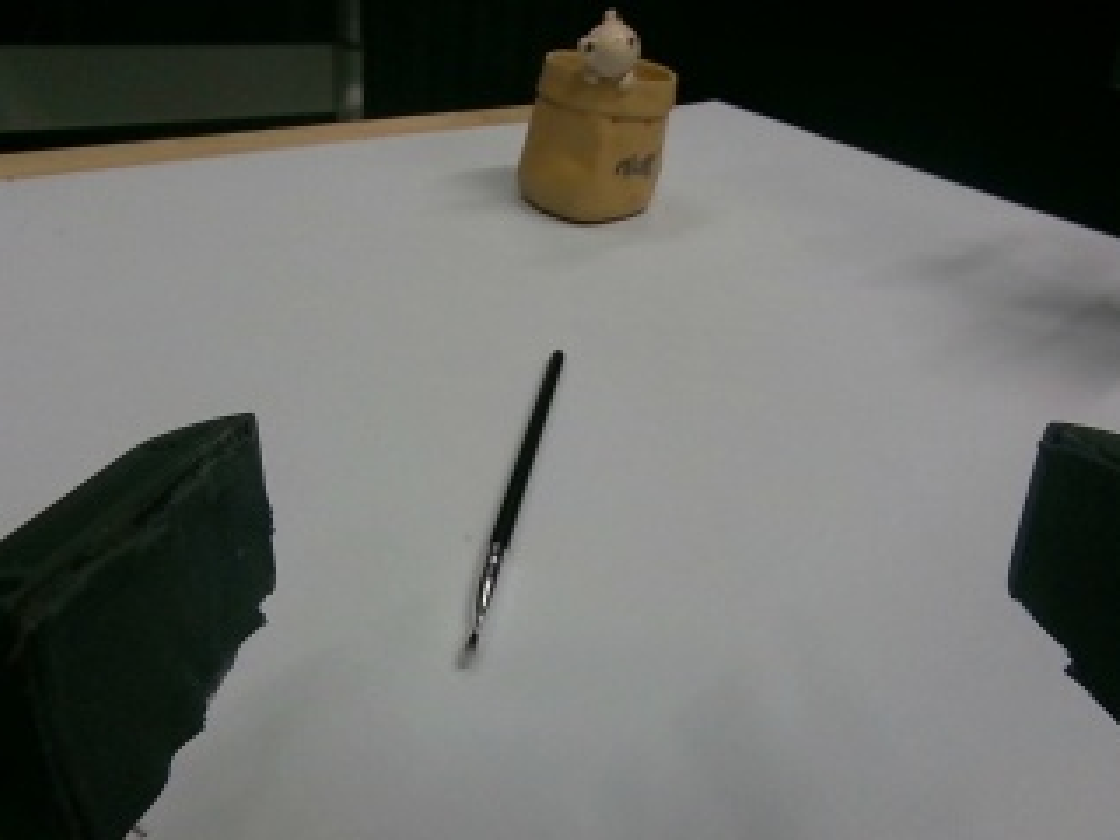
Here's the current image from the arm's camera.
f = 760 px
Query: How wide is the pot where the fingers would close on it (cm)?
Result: Around 7.4 centimeters
